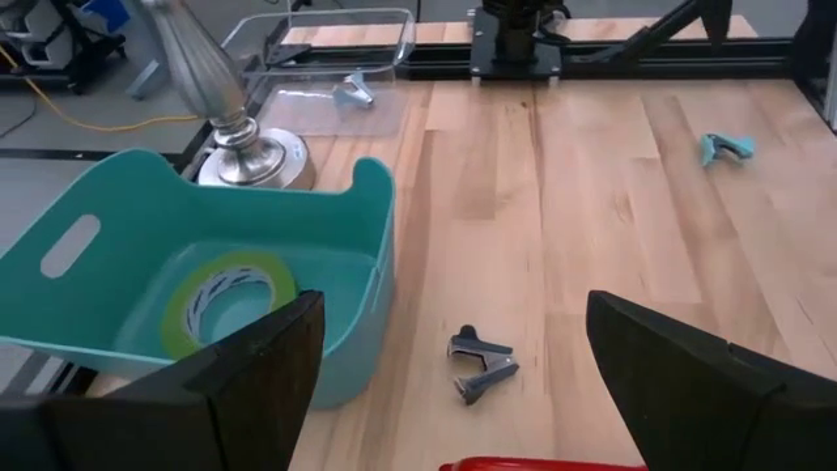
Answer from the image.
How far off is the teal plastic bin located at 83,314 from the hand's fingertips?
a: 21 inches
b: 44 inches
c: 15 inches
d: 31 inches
c
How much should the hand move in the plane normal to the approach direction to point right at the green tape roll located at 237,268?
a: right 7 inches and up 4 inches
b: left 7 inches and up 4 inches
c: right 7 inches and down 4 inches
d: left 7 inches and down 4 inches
d
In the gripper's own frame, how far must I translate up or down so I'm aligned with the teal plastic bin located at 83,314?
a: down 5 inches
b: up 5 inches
a
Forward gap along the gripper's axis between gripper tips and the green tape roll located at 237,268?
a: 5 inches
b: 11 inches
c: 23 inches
b
